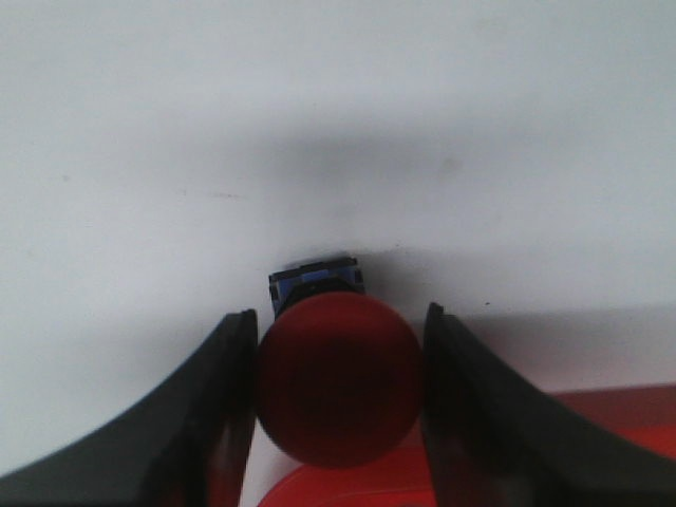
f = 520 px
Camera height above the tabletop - 0.19 meters.
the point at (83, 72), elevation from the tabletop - 0.00 meters.
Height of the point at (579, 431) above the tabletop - 0.12 meters.
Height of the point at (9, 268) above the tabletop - 0.00 meters.
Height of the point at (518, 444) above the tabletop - 0.12 meters.
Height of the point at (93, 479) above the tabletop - 0.13 meters.
